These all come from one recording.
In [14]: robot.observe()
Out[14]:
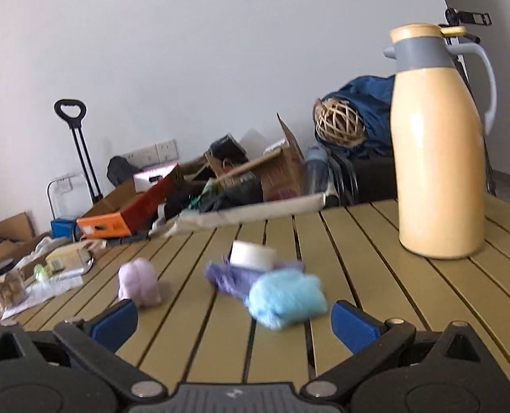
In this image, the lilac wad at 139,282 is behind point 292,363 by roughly 0.130 metres.
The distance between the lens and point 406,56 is 0.320 metres.
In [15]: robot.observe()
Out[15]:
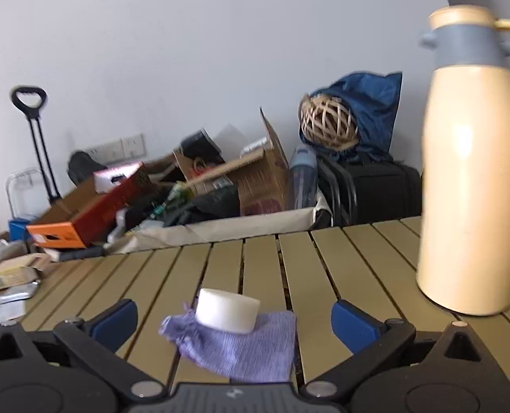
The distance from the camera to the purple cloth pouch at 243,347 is 0.253 metres.
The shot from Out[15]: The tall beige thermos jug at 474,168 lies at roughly 0.214 metres from the camera.
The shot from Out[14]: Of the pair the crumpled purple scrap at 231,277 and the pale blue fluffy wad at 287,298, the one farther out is the crumpled purple scrap.
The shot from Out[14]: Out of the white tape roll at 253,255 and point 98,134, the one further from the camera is point 98,134.
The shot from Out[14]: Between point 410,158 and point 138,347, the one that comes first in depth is point 138,347.
